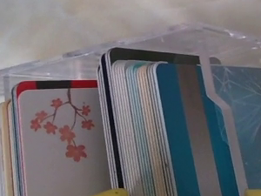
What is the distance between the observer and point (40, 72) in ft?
0.620

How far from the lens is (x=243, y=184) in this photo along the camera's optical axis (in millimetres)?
97

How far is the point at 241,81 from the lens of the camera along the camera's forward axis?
0.390 feet

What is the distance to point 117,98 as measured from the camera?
9.8 centimetres

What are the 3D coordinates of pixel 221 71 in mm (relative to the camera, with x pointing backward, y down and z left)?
(-115, -9, -31)

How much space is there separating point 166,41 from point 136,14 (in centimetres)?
2.5

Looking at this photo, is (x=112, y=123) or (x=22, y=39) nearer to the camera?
(x=112, y=123)

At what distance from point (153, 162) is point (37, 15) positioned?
0.139 meters

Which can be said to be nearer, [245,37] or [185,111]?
[185,111]

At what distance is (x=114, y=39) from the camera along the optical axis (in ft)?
0.566

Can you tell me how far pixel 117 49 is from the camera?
0.350 feet

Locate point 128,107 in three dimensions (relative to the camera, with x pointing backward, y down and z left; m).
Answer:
(-0.096, 0.003, 0.000)

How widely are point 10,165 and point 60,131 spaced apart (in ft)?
0.065

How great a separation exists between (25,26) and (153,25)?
0.081 m

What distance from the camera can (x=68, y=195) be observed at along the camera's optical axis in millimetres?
109

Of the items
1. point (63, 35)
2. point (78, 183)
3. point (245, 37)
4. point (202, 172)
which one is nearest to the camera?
point (202, 172)

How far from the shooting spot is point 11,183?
0.117 m

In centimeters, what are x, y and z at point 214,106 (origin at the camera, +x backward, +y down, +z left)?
(-9.9, 0.3, -2.5)

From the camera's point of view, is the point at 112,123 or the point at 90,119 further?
the point at 90,119

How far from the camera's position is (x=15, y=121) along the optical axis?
11.2 centimetres

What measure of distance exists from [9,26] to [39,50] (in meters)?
0.029

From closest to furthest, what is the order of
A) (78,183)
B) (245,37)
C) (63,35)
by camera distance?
1. (78,183)
2. (245,37)
3. (63,35)
